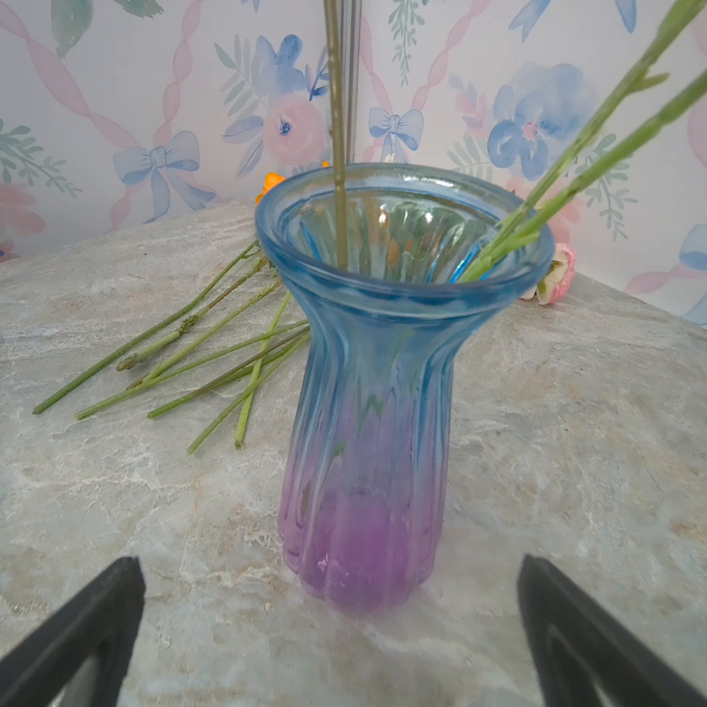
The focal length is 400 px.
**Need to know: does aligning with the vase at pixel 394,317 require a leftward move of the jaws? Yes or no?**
no

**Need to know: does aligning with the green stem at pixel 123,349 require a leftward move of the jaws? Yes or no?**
yes

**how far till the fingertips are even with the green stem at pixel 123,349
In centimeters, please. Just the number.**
31.7

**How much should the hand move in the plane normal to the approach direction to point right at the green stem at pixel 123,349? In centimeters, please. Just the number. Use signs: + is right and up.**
(-21.4, -9.9)

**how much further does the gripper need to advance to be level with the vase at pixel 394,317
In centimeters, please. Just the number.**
4.2

